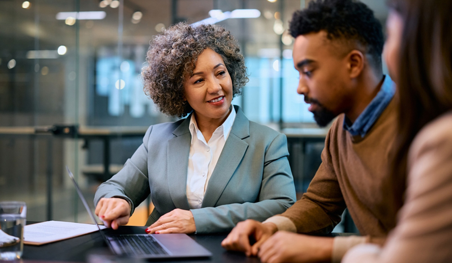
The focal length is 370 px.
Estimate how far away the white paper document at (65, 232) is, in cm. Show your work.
Edge pixels: (23, 240), (97, 226)
True size ≈ 24.0 cm
Size in the image = √((97 - 23)² + (240 - 226)²) = 75 px
Depth = focal length × true size / size in the image = 370 × 24.0 / 75 = 118.4 cm
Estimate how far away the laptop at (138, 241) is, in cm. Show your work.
Edge pixels: (66, 171), (211, 254)
True size ≈ 45.1 cm
Size in the image = √((211 - 66)² + (254 - 171)²) = 167 px
Depth = focal length × true size / size in the image = 370 × 45.1 / 167 = 99.9 cm
